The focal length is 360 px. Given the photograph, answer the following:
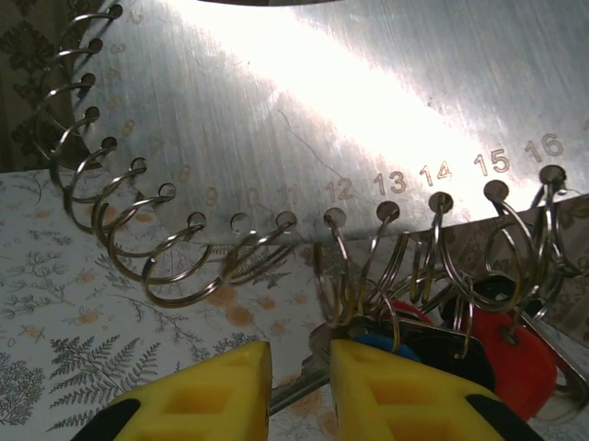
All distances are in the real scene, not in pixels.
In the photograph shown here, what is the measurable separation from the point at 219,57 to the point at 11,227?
0.471 meters

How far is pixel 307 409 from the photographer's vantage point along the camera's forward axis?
0.318 m

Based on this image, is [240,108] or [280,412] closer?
[240,108]

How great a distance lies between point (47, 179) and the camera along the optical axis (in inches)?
20.70

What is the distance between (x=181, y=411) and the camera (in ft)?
0.221

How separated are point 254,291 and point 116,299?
150 mm

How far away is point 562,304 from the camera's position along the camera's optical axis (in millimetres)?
540

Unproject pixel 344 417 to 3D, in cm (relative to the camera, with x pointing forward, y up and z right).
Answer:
(7.4, -4.1, 1.0)

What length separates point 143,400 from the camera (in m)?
0.063

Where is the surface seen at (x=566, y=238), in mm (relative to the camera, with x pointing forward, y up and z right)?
(522, -27, 395)

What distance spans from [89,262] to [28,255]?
2.45 inches

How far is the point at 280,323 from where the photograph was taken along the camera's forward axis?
0.398m

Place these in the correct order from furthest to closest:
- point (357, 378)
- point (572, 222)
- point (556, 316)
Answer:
point (556, 316), point (572, 222), point (357, 378)

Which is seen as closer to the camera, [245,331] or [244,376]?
[244,376]

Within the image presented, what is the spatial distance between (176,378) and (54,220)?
47.7 cm

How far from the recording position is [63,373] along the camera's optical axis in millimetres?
291

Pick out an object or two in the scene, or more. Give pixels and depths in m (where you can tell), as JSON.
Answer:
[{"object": "keyring", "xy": [339, 241]}, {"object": "table", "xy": [55, 303], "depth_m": 0.347}]

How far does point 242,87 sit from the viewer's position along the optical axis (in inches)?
3.12
